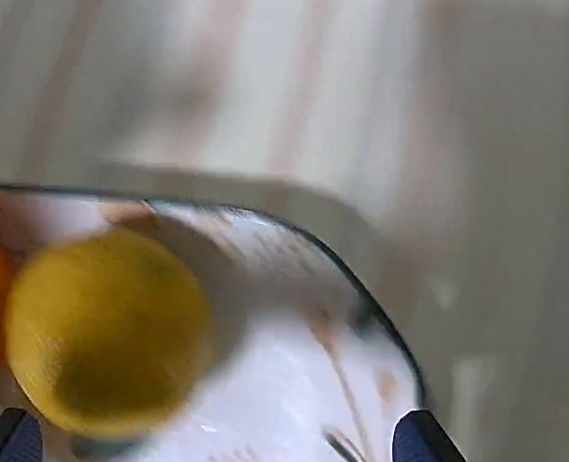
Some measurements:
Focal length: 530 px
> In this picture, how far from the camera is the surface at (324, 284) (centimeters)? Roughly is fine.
15 centimeters
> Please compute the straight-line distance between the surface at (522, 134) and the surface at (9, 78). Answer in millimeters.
209 millimeters
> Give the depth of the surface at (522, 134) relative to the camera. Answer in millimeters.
175 millimeters
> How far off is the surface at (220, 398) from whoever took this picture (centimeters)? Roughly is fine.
16 centimeters
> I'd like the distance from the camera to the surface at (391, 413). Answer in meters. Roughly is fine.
0.14 meters
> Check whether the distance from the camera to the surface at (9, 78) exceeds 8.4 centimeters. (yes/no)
Yes
